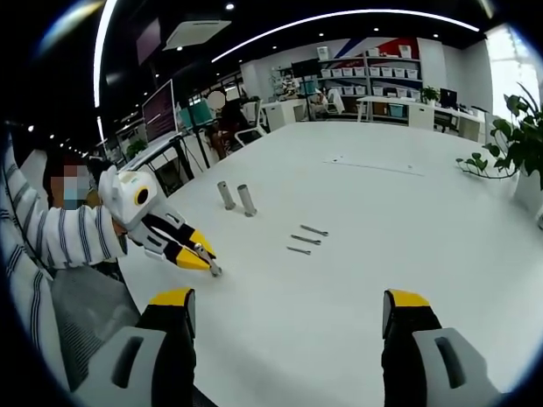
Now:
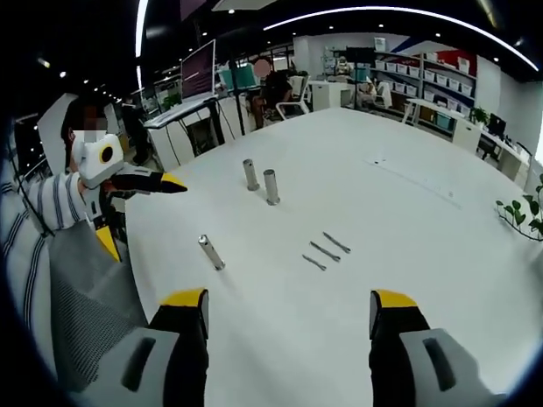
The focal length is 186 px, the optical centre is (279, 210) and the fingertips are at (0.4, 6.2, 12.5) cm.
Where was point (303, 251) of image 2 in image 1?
[286, 244]
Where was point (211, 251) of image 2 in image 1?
[207, 258]
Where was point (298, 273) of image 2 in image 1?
[285, 264]
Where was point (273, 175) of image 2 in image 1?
[246, 189]
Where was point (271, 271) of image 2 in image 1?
[262, 267]
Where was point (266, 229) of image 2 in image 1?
[250, 236]
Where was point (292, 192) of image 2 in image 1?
[266, 204]
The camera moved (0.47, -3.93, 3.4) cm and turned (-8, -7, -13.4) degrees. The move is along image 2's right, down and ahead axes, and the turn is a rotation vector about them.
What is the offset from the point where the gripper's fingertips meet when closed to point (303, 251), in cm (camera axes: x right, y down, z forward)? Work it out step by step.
Match in image 1: (286, 244)
Lens distortion: small
Corrected for the turn = (286, 244) rotated by (8, 7, 13.4) degrees = (303, 221)
Disparity in y = 221 - 251 = -30 px
Pixels from centre = 221 - 210 = 11 px
Depth = (focal length * move down - pixels from centre * move ahead) / disparity = (186 * (-3.93) - 11 * 3.4) / (-30) = (-730.98 - 37.4) / (-30) = -768.38 / (-30) = 25.6 cm
Right of the camera ≈ 3.4 cm
Down from the camera ≈ 5.8 cm
From the fingertips = (right, down, depth) - fingertips = (3.4, 5.8, 25.6) - (0.4, 6.2, 12.5) = (3.0, -0.4, 13.1) cm
Would closing now pinch that exact spot? no
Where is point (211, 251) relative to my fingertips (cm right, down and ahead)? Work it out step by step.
Match in image 1: (207, 258)
Lens distortion: small
Corrected for the turn = (207, 258) rotated by (8, 7, 13.4) degrees = (227, 216)
Disparity in y = 216 - 251 = -35 px
Pixels from centre = 216 - 210 = 6 px
Depth = (focal length * move down - pixels from centre * move ahead) / disparity = (186 * (-3.93) - 6 * 3.4) / (-35) = (-730.98 - 20.4) / (-35) = -751.38 / (-35) = 21.5 cm
Right of the camera ≈ -8.4 cm
Down from the camera ≈ 5.1 cm
From the fingertips = (right, down, depth) - fingertips = (-8.4, 5.1, 21.5) - (0.4, 6.2, 12.5) = (-8.8, -1.1, 9.0) cm
Would closing now pinch that exact spot? no
